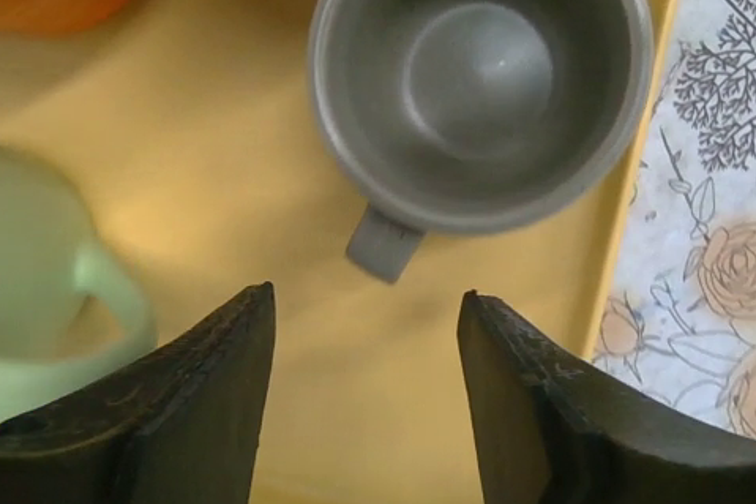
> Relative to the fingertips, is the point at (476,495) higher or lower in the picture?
lower
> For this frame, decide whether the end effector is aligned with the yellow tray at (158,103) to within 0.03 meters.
no
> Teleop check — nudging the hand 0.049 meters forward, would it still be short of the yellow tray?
yes
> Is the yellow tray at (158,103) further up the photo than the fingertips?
yes
